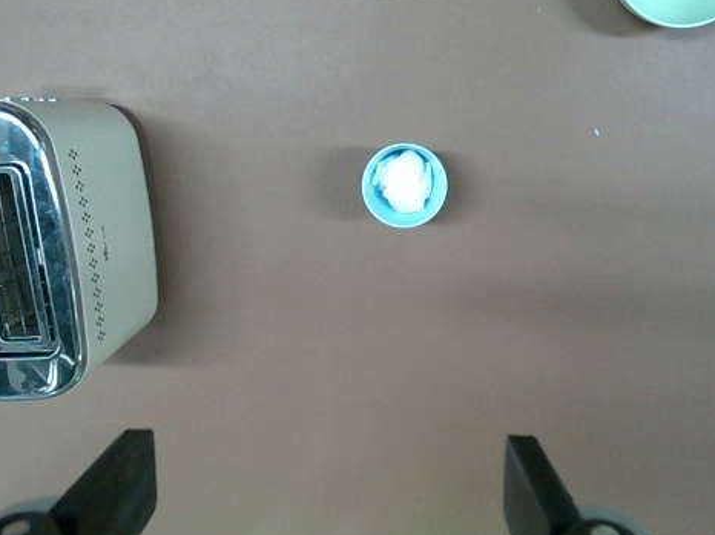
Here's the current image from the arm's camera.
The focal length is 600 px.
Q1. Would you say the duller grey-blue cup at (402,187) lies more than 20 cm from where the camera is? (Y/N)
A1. Y

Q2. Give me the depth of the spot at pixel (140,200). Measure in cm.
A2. I'd say 60 cm.

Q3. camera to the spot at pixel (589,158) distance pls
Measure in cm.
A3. It's 60 cm away.

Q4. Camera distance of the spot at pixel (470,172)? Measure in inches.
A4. Close to 24 in.

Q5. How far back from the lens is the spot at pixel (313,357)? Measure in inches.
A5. Its depth is about 27 in.

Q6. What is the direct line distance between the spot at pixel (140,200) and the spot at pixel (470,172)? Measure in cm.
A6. Around 34 cm, point to point.

